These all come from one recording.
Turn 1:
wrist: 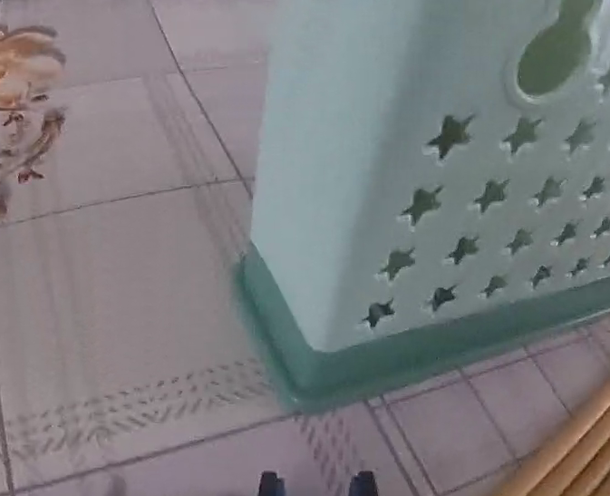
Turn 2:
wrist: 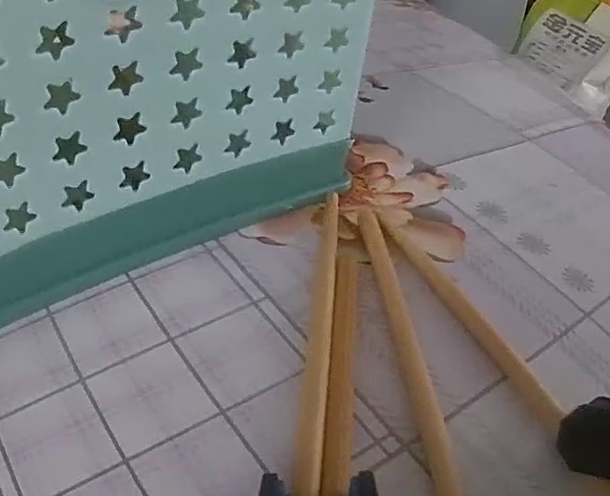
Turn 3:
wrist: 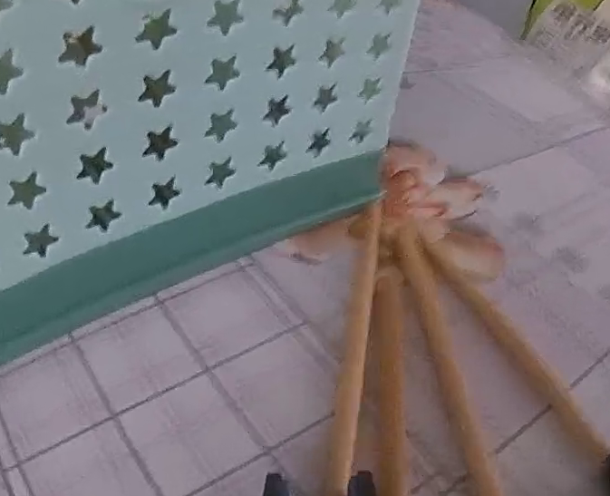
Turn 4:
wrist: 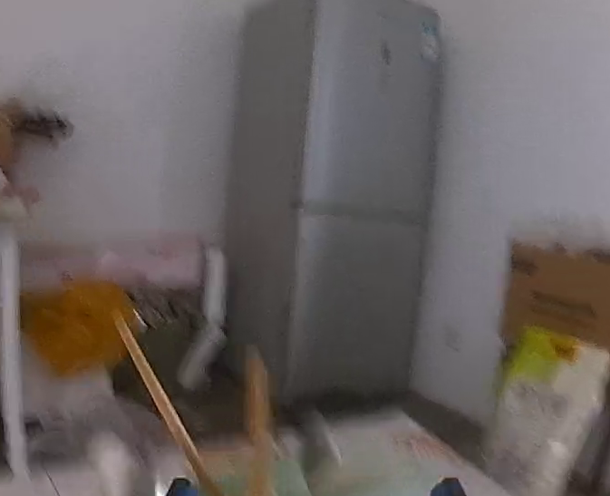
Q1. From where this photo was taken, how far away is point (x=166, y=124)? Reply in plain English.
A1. Close to 2221 millimetres.

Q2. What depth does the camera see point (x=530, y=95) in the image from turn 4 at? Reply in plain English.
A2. Approximately 1866 millimetres.

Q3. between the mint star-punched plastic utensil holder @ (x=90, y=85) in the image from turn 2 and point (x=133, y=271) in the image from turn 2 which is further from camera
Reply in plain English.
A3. It's point (x=133, y=271) in the image from turn 2.

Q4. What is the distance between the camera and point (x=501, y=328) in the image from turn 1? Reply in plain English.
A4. Roughly 157 millimetres from the viewpoint.

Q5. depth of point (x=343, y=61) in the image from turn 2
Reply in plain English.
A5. 189 millimetres from the camera.

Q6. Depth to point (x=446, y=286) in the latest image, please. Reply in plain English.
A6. It's 2180 millimetres away.

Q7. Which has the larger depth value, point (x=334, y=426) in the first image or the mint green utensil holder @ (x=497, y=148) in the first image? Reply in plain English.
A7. I'd go with point (x=334, y=426) in the first image.

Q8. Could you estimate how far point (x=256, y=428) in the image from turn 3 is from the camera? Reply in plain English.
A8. That's 137 millimetres.

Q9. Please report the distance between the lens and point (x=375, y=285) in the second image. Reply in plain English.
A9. 185 millimetres, roughly.

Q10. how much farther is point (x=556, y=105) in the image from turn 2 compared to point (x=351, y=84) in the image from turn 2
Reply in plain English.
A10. 154 millimetres behind.

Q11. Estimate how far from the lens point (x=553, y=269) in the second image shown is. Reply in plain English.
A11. Around 206 millimetres.

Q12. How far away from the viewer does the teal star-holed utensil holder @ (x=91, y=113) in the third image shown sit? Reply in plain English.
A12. Roughly 123 millimetres.

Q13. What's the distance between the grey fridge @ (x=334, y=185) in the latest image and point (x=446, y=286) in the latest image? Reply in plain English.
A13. Estimated: 628 millimetres.

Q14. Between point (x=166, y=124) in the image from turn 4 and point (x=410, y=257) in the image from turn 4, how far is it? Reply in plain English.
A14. Roughly 1120 millimetres in a straight line.

